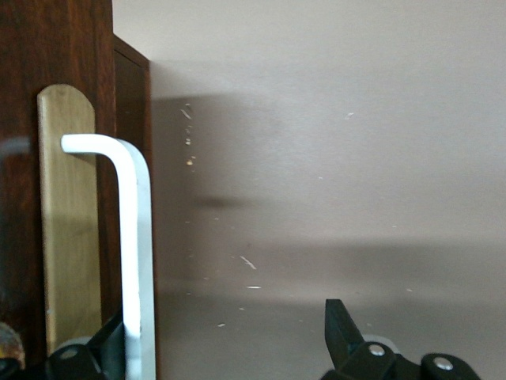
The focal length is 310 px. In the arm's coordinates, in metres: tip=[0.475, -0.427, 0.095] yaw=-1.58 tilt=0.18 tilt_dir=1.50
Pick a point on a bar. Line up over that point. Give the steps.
Bar: pixel (134, 261)
Where the gripper would land: (266, 255)
Gap right in the image ≈ -0.026 m
Gap up in the image ≈ 0.040 m
Image right, in the arm's axes = (cos(yaw), sin(yaw)) = (cos(-1.58), sin(-1.58)) = (-0.009, -1.000)
Image up, in the arm's axes = (-sin(yaw), cos(yaw)) = (1.000, -0.009)
Move = gap right × image right + gap up × image up = -0.026 × (-0.009, -1.000) + 0.040 × (1.000, -0.009) = (0.040, 0.026) m
Target = tip + move = (0.475, -0.427) + (0.040, 0.026) = (0.515, -0.401) m
Length of the move = √(0.040² + 0.026²) = 0.048 m
Lined up before moving (within 0.02 m)? 0.048 ≥ 0.02, so no
